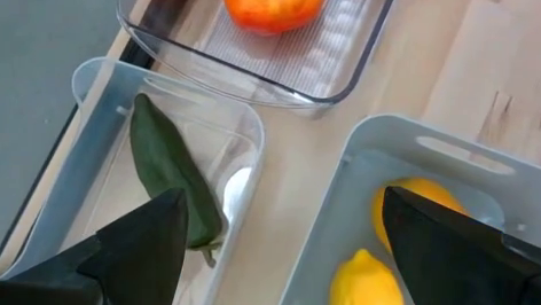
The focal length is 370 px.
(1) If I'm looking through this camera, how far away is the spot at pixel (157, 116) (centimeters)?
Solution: Around 29.6 centimetres.
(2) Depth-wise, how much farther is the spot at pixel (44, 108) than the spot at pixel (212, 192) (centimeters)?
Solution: Around 95.4 centimetres.
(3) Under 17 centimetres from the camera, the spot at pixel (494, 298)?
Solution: Yes.
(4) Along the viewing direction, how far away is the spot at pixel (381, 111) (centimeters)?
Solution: Around 30.2 centimetres.
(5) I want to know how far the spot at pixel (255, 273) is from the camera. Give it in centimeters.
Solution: Around 29.3 centimetres.
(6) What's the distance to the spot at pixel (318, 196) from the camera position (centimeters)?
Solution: Around 29.7 centimetres.
